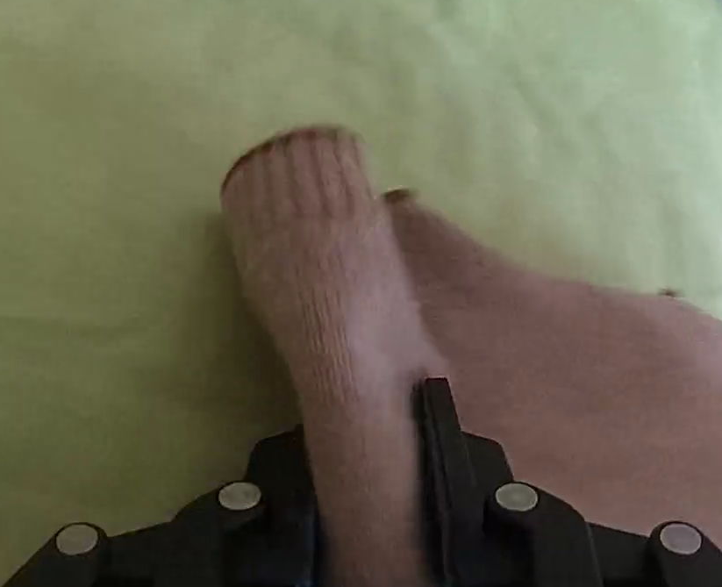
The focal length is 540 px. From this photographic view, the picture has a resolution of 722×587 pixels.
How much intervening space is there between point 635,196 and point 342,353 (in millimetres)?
225

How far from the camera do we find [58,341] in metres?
0.116

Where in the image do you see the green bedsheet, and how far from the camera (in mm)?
[38,61], 133 mm

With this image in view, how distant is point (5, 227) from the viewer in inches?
4.60

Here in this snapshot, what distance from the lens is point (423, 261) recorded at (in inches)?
5.76

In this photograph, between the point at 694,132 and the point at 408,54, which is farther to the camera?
the point at 694,132

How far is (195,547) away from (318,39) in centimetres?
17.7

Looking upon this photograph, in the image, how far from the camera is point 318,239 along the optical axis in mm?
114

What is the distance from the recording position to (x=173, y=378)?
0.126m

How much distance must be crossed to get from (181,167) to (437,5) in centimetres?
15.7

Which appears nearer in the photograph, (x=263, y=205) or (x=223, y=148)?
(x=263, y=205)

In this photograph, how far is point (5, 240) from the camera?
0.116 metres

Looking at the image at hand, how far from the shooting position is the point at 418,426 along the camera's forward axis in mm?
103

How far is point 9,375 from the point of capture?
0.352ft

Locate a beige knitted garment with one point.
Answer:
(564,368)

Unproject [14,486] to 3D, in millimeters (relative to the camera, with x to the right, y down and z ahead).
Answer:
(-79, 45, 99)

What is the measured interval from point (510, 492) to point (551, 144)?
0.641 ft

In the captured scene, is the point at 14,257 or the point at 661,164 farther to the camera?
the point at 661,164

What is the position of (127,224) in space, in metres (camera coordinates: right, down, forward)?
(-0.062, -0.018, 0.134)
